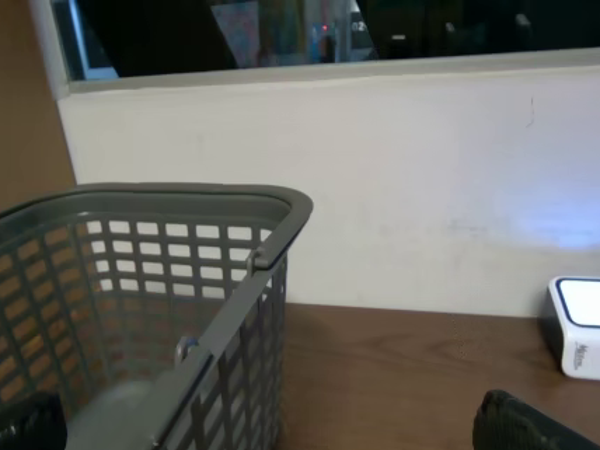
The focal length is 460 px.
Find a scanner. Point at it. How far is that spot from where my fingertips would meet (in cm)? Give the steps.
Where the fingertips would meet: pixel (265, 414), depth ≈ 9.5 cm
Scanner: pixel (595, 330), depth ≈ 55.3 cm
Ahead = object depth - fingertip depth = 55.3 - 9.5 = 45.8 cm
Right of the fingertips ≈ 39.9 cm
Down from the fingertips ≈ 6.1 cm
Distance = sqrt(ahead^2 + right^2 + down^2) = sqrt(45.8^2 + 39.9^2 + 6.1^2) = 61.0 cm
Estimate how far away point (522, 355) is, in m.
0.614
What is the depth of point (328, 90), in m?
0.635
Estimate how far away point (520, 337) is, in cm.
65.0
